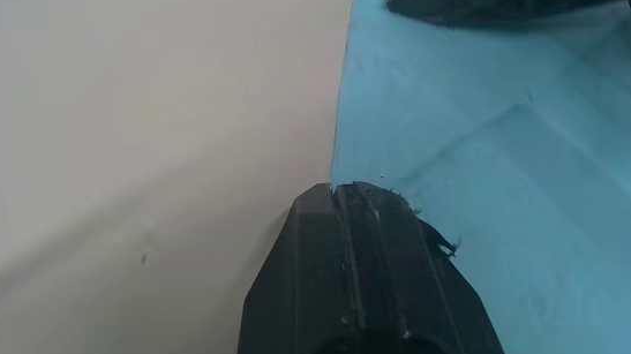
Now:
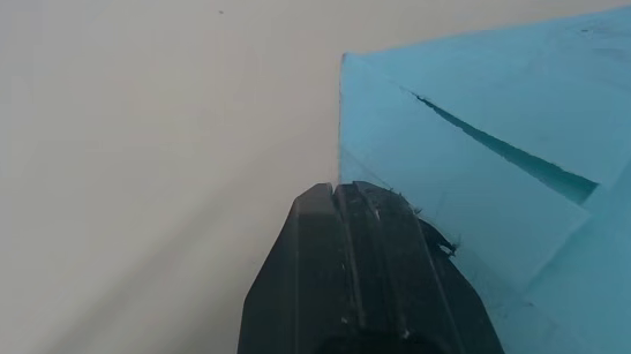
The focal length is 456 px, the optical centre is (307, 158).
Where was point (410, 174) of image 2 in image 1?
[400, 52]
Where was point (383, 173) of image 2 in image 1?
[379, 46]
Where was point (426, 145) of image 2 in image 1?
[417, 37]
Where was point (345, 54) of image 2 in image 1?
out of view
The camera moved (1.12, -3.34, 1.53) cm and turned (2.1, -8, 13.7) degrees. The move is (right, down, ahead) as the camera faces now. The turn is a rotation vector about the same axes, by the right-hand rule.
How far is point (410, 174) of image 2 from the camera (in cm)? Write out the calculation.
In image 1: (400, 52)
Lens distortion: small
Corrected for the turn = (400, 52) rotated by (-2.1, 8, -13.7) degrees = (440, 39)
Parallax in y = 39 - 174 = -135 px
Pixels from centre = 39 - 158 = -119 px
Depth = (focal length * move down - pixels from centre * move ahead) / parallax = (456 * (-3.34) - (-119) * 1.53) / (-135) = (-1523.04 - (-182.07)) / (-135) = -1340.97 / (-135) = 9.9 cm
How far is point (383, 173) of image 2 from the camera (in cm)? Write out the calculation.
In image 1: (379, 46)
Lens distortion: small
Corrected for the turn = (379, 46) rotated by (-2.1, 8, -13.7) degrees = (417, 39)
Parallax in y = 39 - 173 = -134 px
Pixels from centre = 39 - 158 = -119 px
Depth = (focal length * move down - pixels from centre * move ahead) / parallax = (456 * (-3.34) - (-119) * 1.53) / (-134) = (-1523.04 - (-182.07)) / (-134) = -1340.97 / (-134) = 10.0 cm
